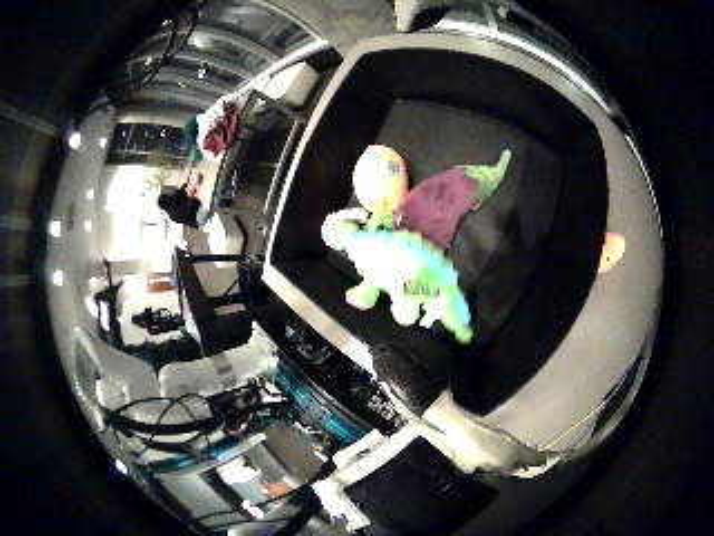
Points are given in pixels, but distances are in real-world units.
Measured point to point, the point at (387,403) and the point at (429,320) are 10.1 inches apart.
Measured point to point, the point at (378,159) and the point at (433,126) are 6.2 inches apart.
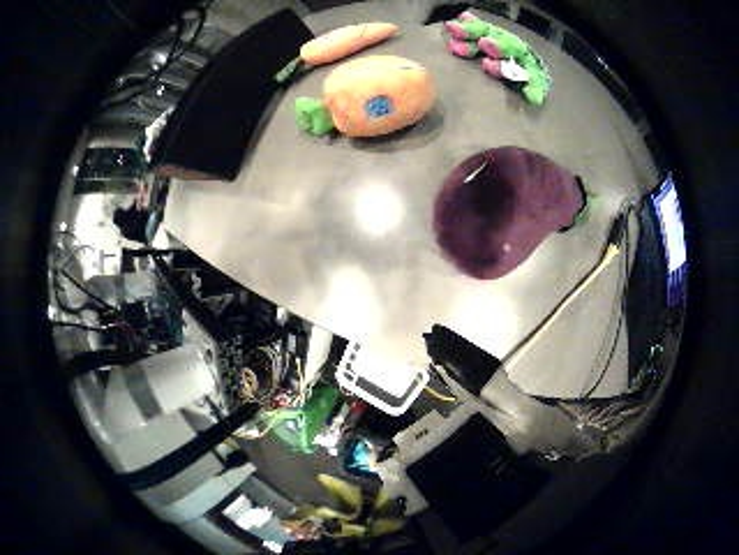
Measured point to point, the point at (372,306) and the point at (379,197) are 4.6 inches apart.
Measured point to point, the point at (296,246) and the point at (326,394) are 41.4 inches apart.
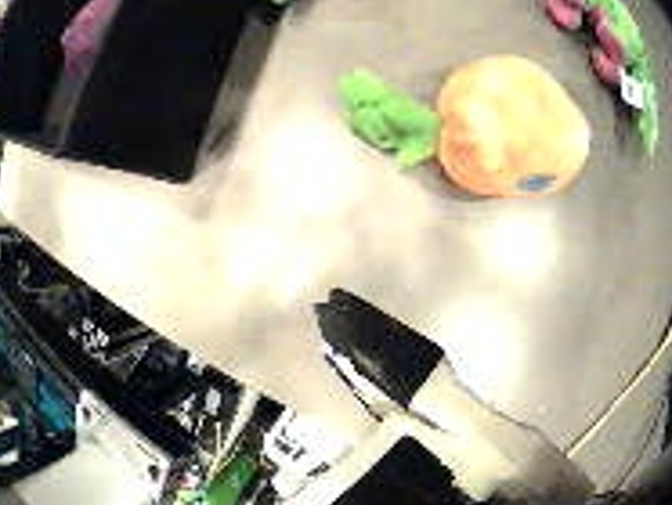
Measured point to point, the point at (446,319) and the point at (186,164) are 10.2 inches apart.
Measured point to point, the point at (218,239) and the point at (214,247) are 0.3 inches apart.
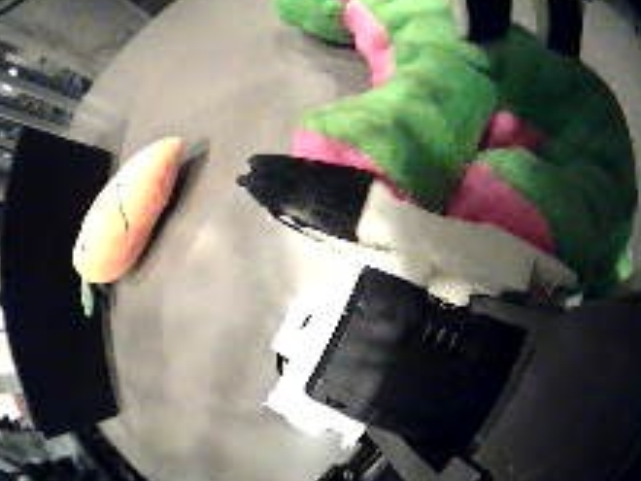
Measured point to point, the point at (144,357) and the point at (292,65) are 11.7 inches apart.
Measured point to point, the point at (179,342) and the point at (190,354) are 0.6 inches apart.
